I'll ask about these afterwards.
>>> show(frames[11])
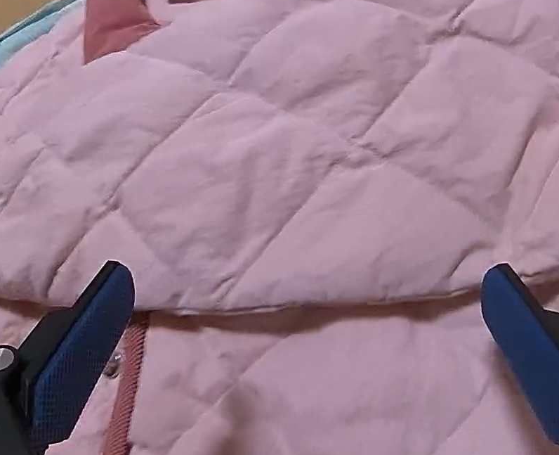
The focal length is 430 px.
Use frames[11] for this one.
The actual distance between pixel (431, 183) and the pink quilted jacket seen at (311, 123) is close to 5.3 cm.
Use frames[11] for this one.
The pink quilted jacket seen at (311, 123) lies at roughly 16.6 cm from the camera.
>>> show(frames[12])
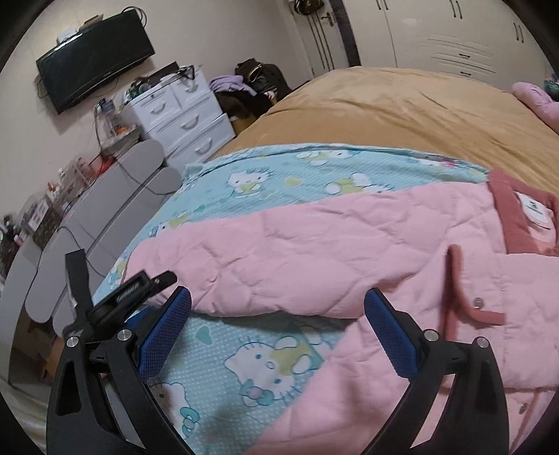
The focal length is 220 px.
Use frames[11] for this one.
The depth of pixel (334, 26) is 18.0 cm.
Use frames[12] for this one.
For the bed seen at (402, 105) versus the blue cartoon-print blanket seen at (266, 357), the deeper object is the bed.
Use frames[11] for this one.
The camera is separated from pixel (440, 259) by 14.0 cm.
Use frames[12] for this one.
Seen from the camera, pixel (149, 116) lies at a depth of 90.3 cm.
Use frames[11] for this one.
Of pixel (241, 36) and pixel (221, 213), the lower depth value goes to pixel (221, 213).
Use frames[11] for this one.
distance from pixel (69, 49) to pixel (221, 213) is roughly 26.5 cm
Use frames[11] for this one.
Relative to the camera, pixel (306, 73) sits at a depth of 17.5 cm.
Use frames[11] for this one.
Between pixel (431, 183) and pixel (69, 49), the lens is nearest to pixel (431, 183).
